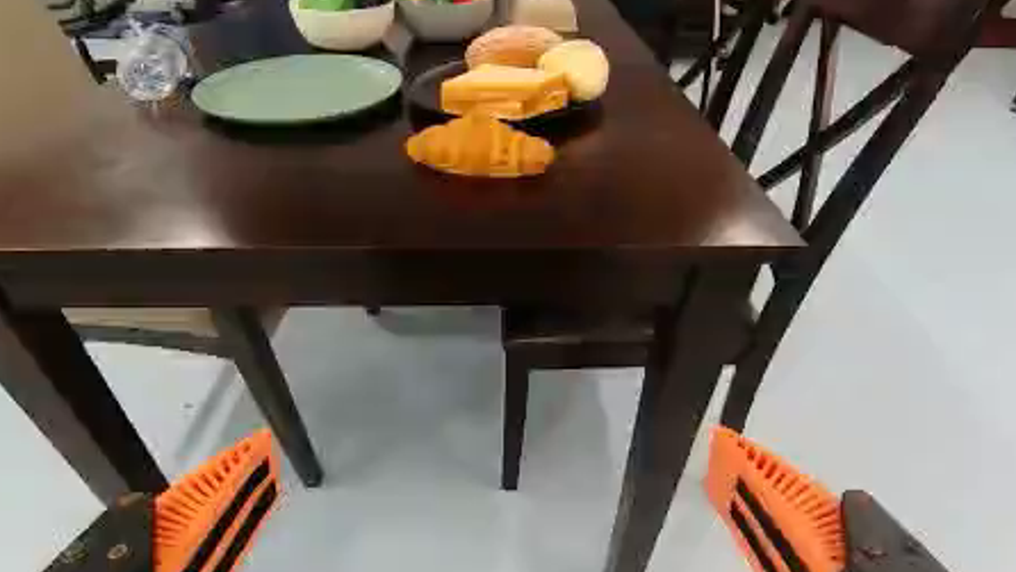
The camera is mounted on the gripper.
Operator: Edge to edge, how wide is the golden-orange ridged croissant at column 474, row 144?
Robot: Just about 0.058 meters.
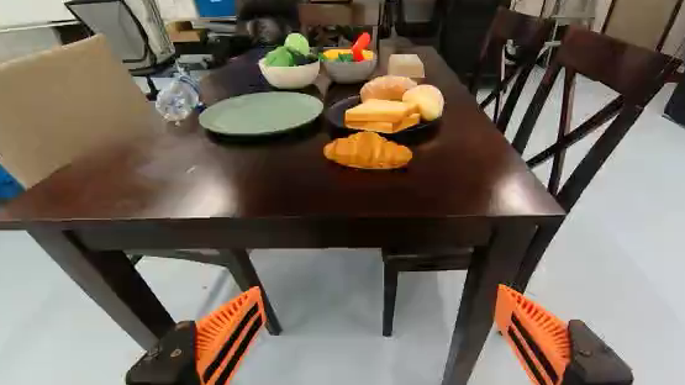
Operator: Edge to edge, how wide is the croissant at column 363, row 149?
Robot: Just about 0.057 meters.
